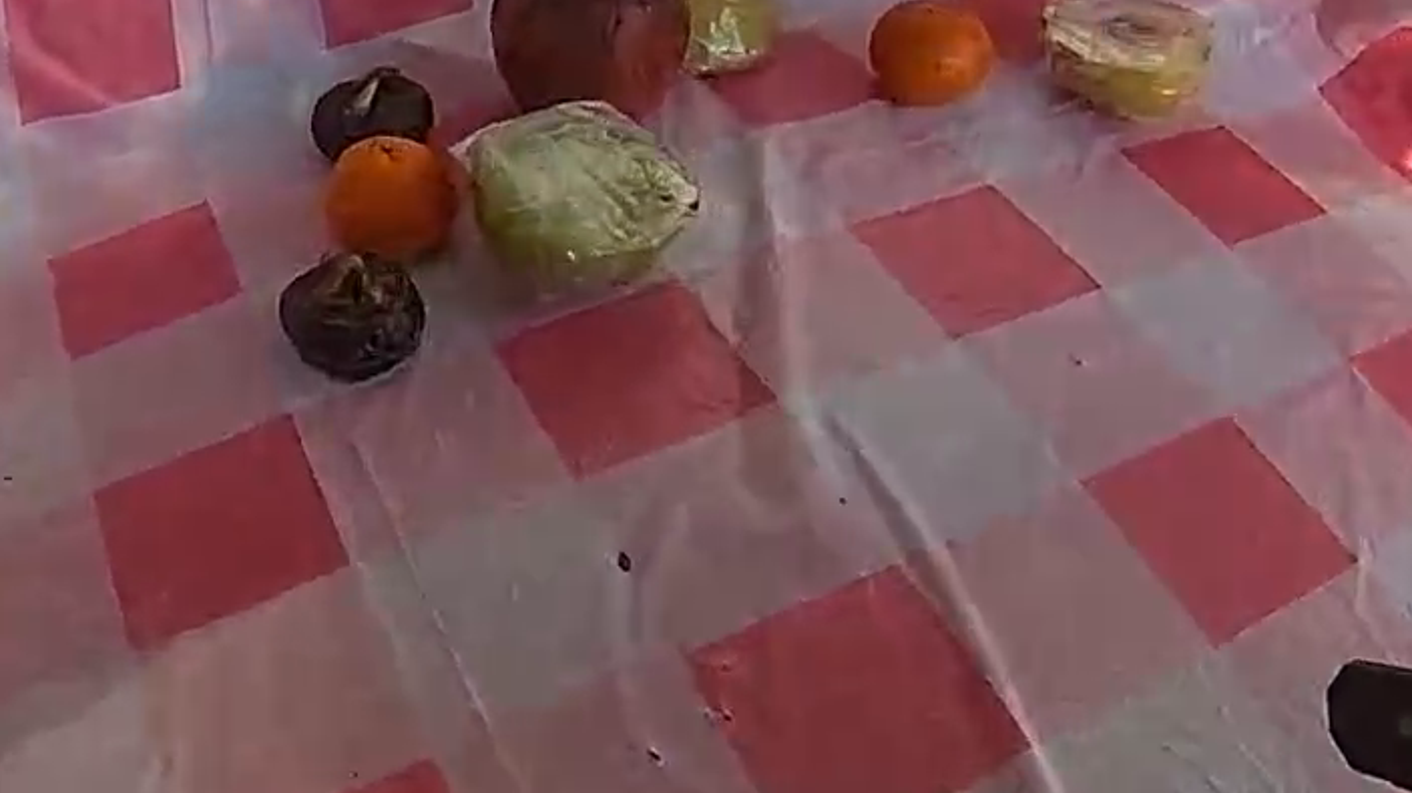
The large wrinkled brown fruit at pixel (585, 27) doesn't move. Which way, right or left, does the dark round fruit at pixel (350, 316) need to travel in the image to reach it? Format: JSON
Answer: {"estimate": "right"}
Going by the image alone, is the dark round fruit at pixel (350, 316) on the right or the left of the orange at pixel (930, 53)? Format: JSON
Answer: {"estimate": "left"}
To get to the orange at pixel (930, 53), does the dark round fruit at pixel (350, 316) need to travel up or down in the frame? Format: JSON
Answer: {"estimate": "up"}
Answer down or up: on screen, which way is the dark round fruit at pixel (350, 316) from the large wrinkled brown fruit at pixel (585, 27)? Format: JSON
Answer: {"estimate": "down"}
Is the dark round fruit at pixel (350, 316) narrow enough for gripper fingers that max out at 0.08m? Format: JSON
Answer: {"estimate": true}
